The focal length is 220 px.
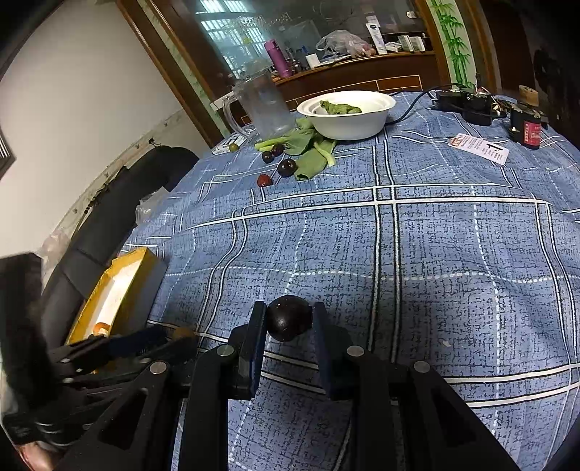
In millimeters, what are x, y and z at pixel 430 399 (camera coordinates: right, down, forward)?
(46, 47, 47)

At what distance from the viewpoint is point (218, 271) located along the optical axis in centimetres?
22.2

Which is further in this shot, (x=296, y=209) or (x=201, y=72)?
(x=201, y=72)

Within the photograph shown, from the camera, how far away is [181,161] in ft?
3.934

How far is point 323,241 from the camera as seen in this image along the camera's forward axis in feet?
0.623

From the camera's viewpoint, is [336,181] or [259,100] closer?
[336,181]

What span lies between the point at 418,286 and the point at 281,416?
0.406 ft

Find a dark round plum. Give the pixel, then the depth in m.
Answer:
(289, 318), 0.112 m

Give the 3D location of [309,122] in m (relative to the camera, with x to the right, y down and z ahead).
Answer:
(0.042, -0.237, 0.364)

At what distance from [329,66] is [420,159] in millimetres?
853

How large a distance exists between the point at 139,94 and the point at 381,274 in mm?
1769

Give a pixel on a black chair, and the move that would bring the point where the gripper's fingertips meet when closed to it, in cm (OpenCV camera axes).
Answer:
(119, 203), offset (-88.0, -28.3, 78.6)

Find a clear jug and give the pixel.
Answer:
(264,105)

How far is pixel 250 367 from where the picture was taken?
2.83 inches

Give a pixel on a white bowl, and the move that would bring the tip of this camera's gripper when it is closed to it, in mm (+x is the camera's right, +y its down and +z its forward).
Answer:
[353, 126], offset (89, -202, 127)

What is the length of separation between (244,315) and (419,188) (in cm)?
18.0

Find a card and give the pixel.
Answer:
[478, 148]

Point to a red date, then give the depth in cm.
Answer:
(264,180), 29.9 cm

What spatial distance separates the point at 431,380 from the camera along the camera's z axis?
0.055 meters

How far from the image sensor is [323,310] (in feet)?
0.362

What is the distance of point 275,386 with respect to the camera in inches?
5.03

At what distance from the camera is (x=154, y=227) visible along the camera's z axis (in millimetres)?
383

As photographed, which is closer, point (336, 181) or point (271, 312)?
point (271, 312)
